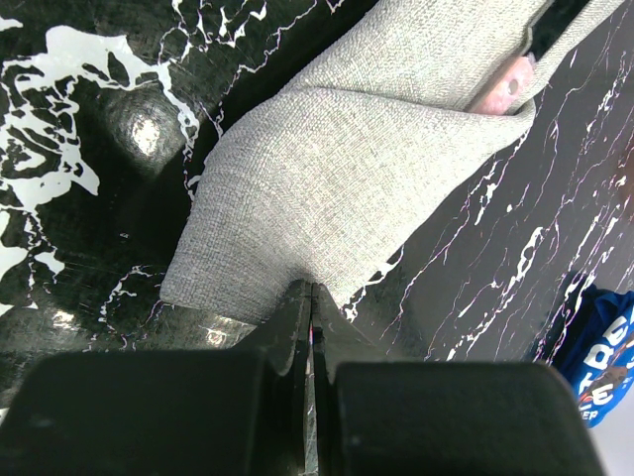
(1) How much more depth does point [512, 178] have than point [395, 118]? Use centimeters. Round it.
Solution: 10 centimeters
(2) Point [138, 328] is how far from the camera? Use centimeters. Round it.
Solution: 13 centimeters
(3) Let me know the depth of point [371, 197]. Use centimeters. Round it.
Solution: 15 centimeters
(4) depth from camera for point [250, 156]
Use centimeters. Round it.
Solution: 12 centimeters
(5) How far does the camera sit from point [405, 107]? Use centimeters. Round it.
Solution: 14 centimeters
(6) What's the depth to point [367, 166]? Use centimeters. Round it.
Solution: 14 centimeters
